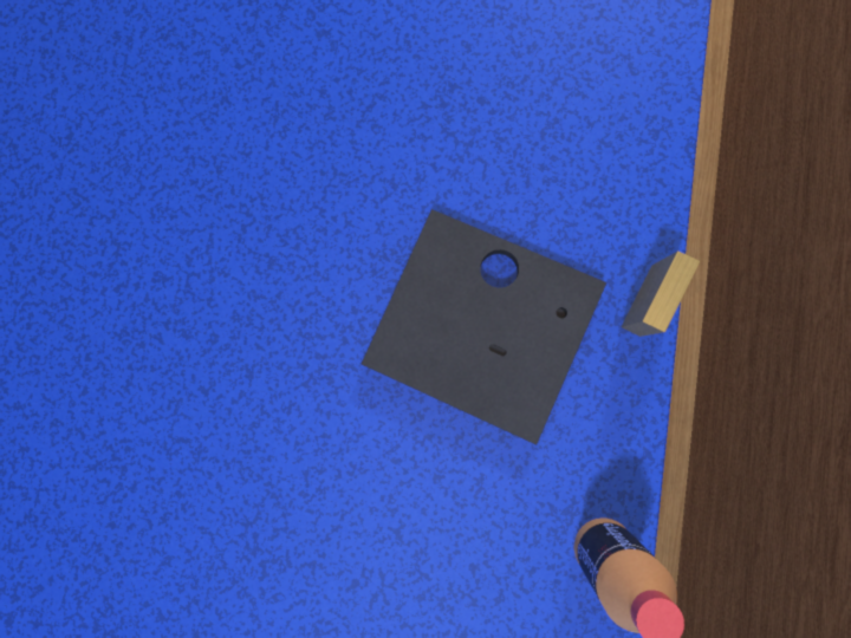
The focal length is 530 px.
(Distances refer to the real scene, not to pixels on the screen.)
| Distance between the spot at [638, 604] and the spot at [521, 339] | 8.9 inches |
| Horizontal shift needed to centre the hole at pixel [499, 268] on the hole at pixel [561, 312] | 2.8 inches |
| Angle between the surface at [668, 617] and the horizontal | 0° |
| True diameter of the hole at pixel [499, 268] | 1.4 inches |
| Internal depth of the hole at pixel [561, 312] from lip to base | 0.5 inches |
